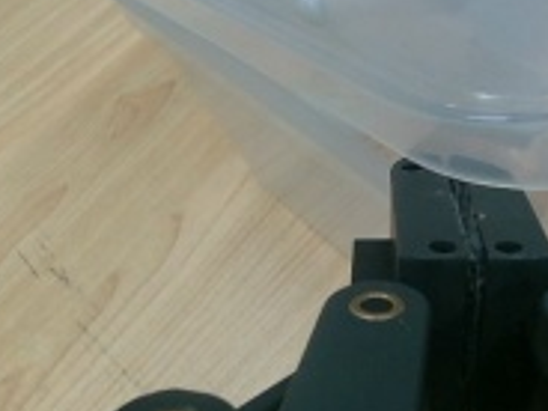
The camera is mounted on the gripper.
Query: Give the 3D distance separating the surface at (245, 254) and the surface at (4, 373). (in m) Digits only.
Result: 0.097
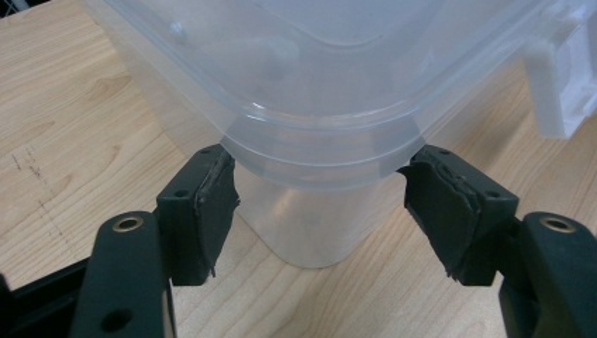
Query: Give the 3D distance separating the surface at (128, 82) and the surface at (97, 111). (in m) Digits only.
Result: 0.036
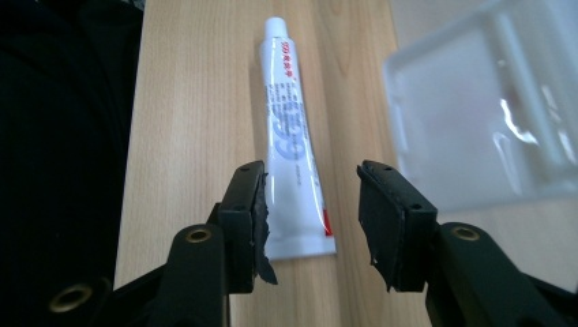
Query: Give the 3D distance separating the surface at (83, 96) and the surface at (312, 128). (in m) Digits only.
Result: 0.134
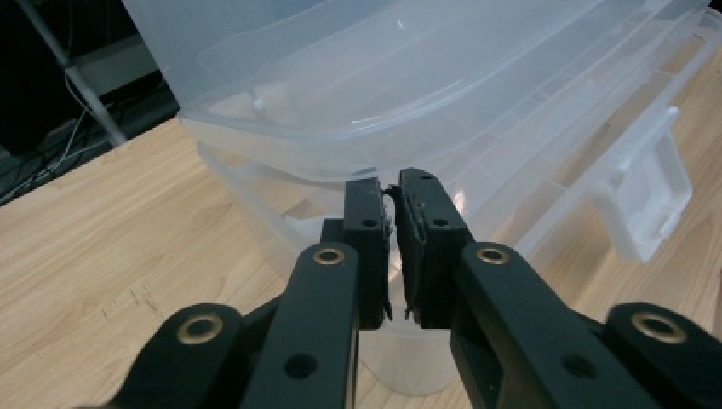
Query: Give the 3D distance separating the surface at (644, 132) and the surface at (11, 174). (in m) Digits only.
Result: 2.067
